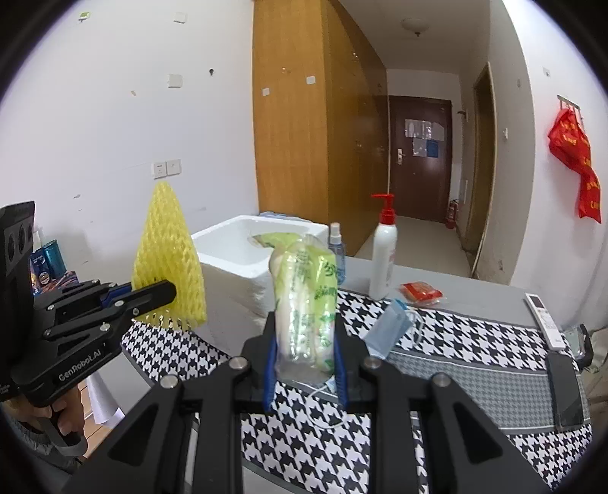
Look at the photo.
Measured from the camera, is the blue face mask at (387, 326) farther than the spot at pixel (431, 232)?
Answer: no
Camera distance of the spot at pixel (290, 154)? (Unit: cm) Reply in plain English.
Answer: The spot at pixel (290, 154) is at a depth of 149.0 cm.
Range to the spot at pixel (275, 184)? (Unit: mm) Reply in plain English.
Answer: The camera is separated from the spot at pixel (275, 184) by 1650 mm.
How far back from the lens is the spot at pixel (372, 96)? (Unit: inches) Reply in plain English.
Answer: Seen from the camera, the spot at pixel (372, 96) lies at a depth of 84.1 in.
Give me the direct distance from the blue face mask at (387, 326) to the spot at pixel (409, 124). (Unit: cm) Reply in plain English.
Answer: In the real scene, the blue face mask at (387, 326) and the spot at pixel (409, 124) are separated by 382.4 cm, point to point.
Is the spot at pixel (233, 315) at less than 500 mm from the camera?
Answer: yes
